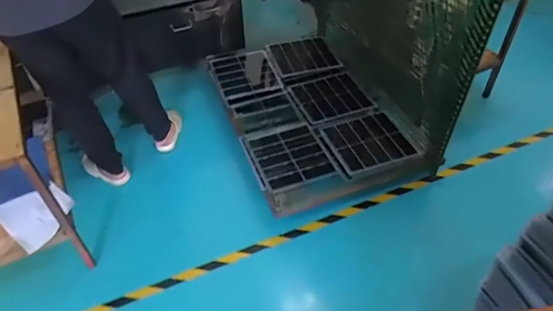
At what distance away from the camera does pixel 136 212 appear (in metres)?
1.839

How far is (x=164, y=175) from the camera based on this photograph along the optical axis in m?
1.931

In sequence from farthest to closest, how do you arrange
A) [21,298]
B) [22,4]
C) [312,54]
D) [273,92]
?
[312,54] → [273,92] → [21,298] → [22,4]

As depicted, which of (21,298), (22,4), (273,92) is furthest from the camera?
(273,92)

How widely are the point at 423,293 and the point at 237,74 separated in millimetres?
1296

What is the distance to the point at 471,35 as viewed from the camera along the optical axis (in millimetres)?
1303

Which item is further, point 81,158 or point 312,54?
point 312,54

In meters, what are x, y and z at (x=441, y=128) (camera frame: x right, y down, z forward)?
(0.622, -0.100, 1.612)

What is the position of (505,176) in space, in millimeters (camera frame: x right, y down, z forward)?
(976, 89, 1829)

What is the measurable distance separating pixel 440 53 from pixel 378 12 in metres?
0.403

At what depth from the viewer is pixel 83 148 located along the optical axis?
174.6 centimetres

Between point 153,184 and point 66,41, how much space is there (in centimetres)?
69.1

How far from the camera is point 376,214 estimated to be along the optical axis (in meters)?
1.740

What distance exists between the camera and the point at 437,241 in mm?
1847

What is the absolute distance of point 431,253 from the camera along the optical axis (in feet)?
6.089

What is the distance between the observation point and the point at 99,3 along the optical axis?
57.72 inches

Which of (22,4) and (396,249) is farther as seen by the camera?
(396,249)

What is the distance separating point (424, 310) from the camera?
73.80 inches

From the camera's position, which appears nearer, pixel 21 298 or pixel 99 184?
pixel 21 298

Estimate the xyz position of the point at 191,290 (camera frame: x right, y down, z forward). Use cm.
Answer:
(-30.6, 48.4, 154.3)

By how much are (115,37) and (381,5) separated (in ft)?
3.263

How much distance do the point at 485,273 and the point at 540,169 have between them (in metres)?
0.505

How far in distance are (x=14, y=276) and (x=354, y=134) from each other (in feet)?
4.431
